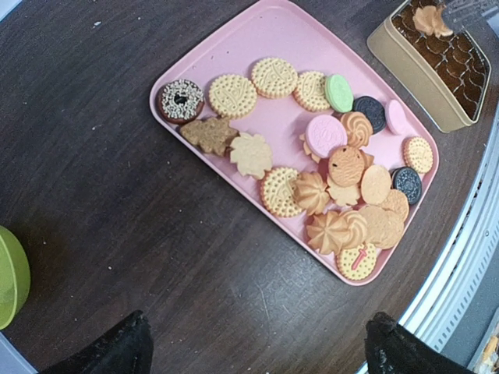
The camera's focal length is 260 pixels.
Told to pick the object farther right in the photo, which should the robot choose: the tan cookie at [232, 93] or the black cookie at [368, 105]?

The black cookie

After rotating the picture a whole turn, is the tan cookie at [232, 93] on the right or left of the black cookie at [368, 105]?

Left

